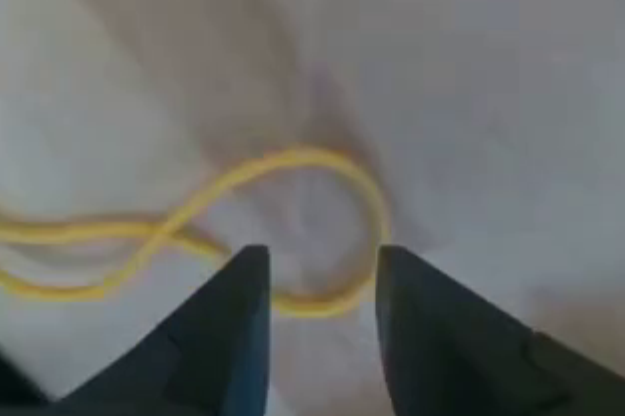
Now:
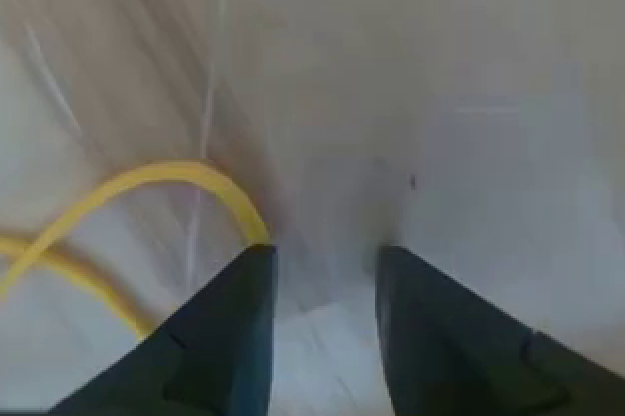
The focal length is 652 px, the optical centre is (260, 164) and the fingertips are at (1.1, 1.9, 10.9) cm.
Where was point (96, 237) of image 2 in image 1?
[219, 219]
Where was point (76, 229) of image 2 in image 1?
[203, 212]
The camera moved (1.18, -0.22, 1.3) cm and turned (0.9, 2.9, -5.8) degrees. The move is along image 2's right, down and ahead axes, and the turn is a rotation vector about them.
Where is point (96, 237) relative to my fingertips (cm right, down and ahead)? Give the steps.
In image 1: (219, 219)
Lens distortion: small
With the camera's turn undone = (219, 219) rotated by (-0.9, -2.9, 5.8) degrees = (180, 223)
Parallax in x = 180 - 96 = 84 px
Pixels from centre = 180 - 260 = -80 px
Depth = (focal length * move right - pixels from centre * move ahead) / parallax = (652 * 1.18 - (-80) * 1.3) / 84 = (769.36 - (-104)) / 84 = 873.36 / 84 = 10.4 cm
Right of the camera = (x - centre x) * depth / focal length = (96 - 260) * 10.4 / 652 = -2.6 cm
Down from the camera = (y - centre y) * depth / focal length = (237 - 164) * 10.4 / 652 = 1.2 cm
From the fingertips = (right, down, depth) - fingertips = (-2.6, 1.2, 10.4) - (1.1, 1.9, 10.9) = (-3.7, -0.7, -0.5) cm
If I closed now, would that point be between the fingertips? maybe
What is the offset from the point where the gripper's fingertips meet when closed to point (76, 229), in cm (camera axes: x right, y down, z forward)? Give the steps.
In image 1: (203, 212)
Lens distortion: small
With the camera's turn undone = (203, 212) rotated by (-0.9, -2.9, 5.8) degrees = (164, 215)
Parallax in x = 164 - 76 = 88 px
Pixels from centre = 164 - 260 = -96 px
Depth = (focal length * move right - pixels from centre * move ahead) / parallax = (652 * 1.18 - (-96) * 1.3) / 88 = (769.36 - (-124.8)) / 88 = 894.16 / 88 = 10.2 cm
Right of the camera = (x - centre x) * depth / focal length = (76 - 260) * 10.2 / 652 = -2.9 cm
Down from the camera = (y - centre y) * depth / focal length = (229 - 164) * 10.2 / 652 = 1.0 cm
From the fingertips = (right, down, depth) - fingertips = (-2.9, 1.0, 10.2) - (1.1, 1.9, 10.9) = (-4.0, -0.9, -0.7) cm
If I closed now, would that point be between the fingertips? maybe
